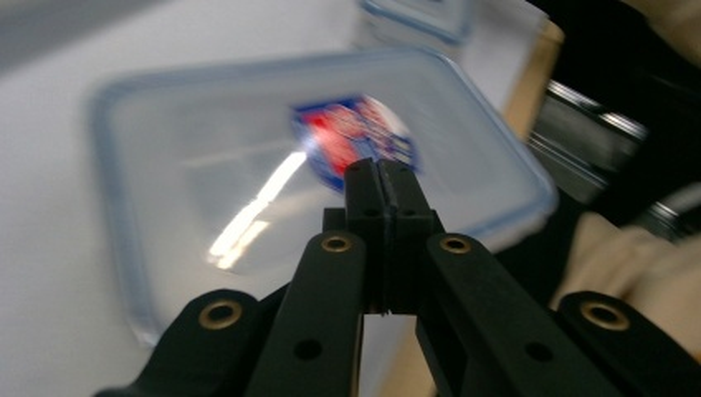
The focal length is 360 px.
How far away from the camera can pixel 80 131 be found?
0.206 meters

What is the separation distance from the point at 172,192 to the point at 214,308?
6.24 inches

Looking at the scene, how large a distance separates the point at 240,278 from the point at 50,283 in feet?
0.272

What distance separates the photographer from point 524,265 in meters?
0.354

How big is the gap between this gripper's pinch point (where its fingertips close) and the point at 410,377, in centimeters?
10.8

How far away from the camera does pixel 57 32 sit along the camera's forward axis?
0.242m

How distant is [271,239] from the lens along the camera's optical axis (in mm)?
200

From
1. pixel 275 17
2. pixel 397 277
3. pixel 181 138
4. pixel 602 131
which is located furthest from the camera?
pixel 602 131

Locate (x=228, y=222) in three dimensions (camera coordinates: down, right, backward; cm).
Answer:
(1.4, -6.7, -19.9)

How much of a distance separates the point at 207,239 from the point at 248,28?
191 mm

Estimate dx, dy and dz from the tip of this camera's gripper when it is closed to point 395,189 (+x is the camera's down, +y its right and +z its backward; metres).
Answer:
(-0.009, 0.002, 0.014)

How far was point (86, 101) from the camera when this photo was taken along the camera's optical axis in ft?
0.717

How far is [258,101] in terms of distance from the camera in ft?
0.830

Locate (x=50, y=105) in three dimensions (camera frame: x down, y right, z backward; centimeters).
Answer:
(-5.5, -17.8, -21.1)

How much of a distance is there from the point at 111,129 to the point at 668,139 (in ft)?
1.852

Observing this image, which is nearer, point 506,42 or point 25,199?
point 25,199

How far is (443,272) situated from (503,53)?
1.240 ft

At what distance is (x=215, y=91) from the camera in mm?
249

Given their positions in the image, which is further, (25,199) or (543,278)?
(543,278)

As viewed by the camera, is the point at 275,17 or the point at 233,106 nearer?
the point at 233,106

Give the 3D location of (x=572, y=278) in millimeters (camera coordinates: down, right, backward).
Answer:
(77, 214, -340)

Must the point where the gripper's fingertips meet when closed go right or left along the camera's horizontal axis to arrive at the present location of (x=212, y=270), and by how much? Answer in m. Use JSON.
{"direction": "left", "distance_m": 0.080}

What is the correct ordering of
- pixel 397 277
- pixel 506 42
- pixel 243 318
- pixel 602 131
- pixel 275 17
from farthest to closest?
1. pixel 602 131
2. pixel 506 42
3. pixel 275 17
4. pixel 397 277
5. pixel 243 318

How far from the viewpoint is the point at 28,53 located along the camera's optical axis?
0.227 metres

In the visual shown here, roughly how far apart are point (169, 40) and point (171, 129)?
8.8 centimetres

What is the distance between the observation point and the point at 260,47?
11.21 inches

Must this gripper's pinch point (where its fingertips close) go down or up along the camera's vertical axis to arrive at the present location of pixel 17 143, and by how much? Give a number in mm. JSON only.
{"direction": "up", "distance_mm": 36}
